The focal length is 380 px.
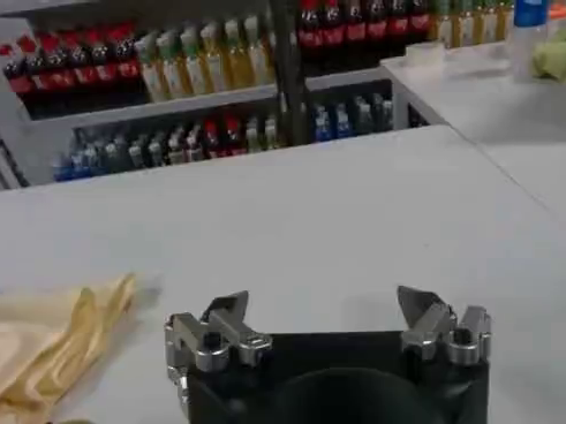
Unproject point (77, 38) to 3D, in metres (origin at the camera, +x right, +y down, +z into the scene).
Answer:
(-0.679, -0.576, 1.334)

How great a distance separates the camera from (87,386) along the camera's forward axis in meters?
0.29

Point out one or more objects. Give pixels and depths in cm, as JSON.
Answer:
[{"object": "pale yellow garment", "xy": [24, 345], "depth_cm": 31.6}]

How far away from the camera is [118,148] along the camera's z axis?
1.47 meters

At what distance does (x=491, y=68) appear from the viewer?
2.825ft

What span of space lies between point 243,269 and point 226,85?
3.523ft

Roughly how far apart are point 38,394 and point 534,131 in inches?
25.76

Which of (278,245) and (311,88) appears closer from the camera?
(278,245)

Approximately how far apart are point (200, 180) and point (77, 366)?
32.6 cm

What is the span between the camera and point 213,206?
1.644 ft

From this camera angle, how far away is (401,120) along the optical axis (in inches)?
44.99

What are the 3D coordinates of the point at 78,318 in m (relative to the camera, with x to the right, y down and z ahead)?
(-0.169, 0.089, 0.329)

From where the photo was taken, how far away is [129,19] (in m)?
1.50

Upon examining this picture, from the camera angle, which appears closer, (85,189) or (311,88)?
(85,189)

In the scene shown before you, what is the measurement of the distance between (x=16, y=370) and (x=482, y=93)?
0.81 metres

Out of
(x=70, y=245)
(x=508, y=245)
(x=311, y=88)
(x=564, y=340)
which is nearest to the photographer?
(x=564, y=340)

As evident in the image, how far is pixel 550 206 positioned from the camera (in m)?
0.38

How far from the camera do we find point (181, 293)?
0.37 m
